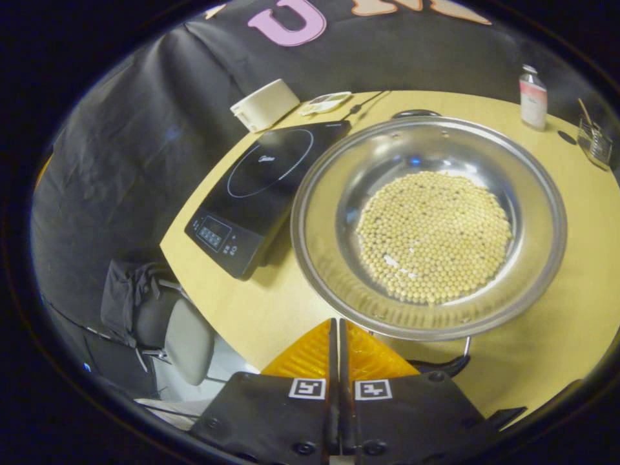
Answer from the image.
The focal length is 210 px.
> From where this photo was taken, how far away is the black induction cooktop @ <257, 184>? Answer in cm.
about 33.7 centimetres
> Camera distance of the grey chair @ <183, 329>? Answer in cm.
about 80.0 centimetres
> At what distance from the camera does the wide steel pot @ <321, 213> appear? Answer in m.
about 0.241 metres
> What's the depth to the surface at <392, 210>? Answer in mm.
about 243 millimetres
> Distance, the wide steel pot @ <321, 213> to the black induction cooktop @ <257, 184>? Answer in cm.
about 15.8 centimetres
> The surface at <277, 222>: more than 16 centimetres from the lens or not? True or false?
true
